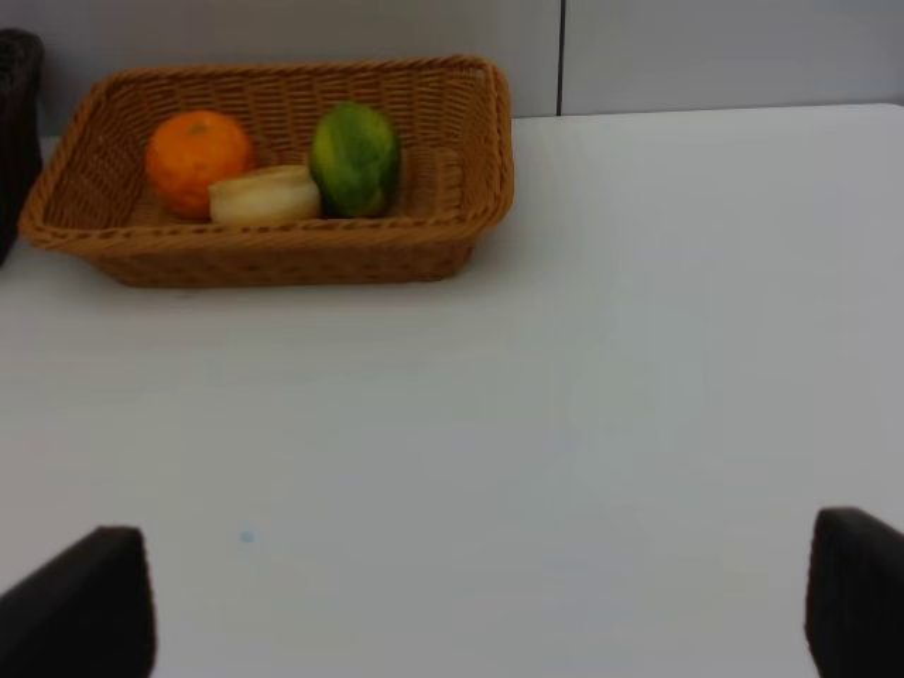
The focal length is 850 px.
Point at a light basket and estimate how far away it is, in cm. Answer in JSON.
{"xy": [269, 254], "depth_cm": 52.6}
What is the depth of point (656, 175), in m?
0.63
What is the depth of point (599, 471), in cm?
44.7
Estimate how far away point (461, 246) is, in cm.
52.3
